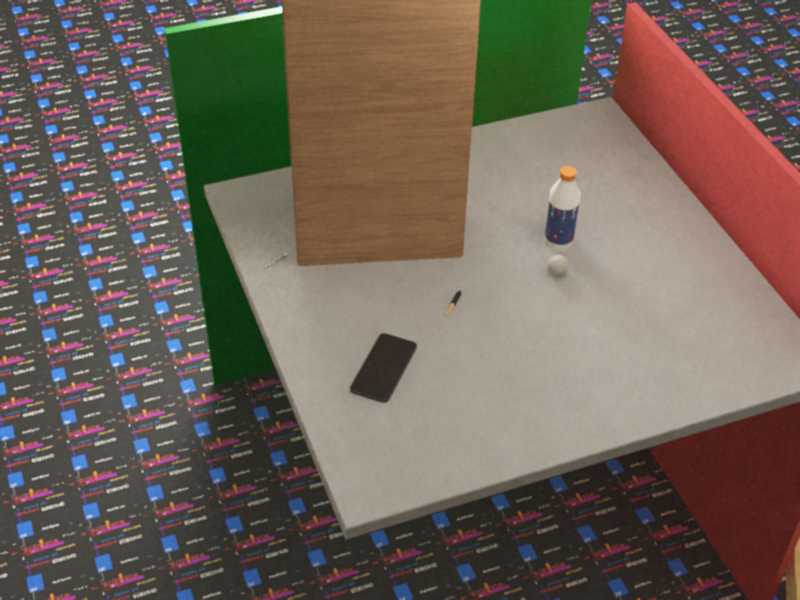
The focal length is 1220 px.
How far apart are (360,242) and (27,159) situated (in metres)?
1.881

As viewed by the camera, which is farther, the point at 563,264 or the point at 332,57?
the point at 563,264

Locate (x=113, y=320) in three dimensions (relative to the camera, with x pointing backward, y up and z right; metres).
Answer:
(-3.314, -0.055, -0.775)

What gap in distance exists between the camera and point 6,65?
417.2cm

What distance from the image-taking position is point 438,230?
2303 millimetres

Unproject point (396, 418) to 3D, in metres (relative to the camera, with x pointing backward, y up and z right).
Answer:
(-2.067, -0.200, -0.006)

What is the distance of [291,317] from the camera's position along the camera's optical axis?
2234 millimetres

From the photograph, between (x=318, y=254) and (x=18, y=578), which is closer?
(x=318, y=254)

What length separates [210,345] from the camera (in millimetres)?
3048

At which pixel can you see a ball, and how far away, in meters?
(558,265), 2.294 meters

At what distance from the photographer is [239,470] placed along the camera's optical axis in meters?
2.959

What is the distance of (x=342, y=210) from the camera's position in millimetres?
2246

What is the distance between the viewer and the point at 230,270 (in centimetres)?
290.3

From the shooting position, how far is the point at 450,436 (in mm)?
2041

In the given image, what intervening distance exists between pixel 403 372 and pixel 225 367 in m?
1.084

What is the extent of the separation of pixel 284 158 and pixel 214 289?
0.394 m

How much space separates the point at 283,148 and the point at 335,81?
685 millimetres

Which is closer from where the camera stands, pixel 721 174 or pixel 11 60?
pixel 721 174

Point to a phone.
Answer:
[383, 368]
